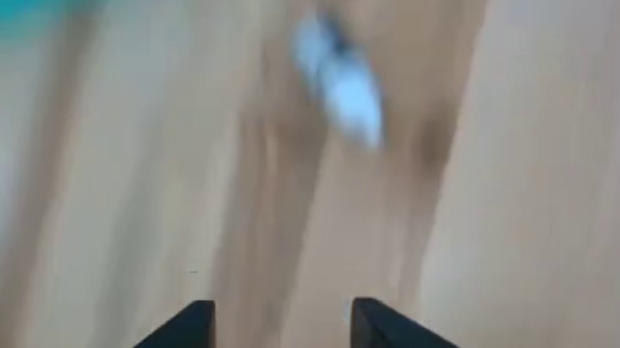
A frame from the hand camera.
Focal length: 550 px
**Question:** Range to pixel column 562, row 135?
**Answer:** 183 mm

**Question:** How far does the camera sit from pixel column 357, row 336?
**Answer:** 101 mm

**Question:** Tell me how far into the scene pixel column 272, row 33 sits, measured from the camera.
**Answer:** 230 mm

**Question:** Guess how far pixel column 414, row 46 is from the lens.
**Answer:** 207 mm

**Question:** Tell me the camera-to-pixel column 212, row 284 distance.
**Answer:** 215 mm

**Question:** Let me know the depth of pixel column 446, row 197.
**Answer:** 191 mm

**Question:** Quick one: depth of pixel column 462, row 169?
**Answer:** 191 mm

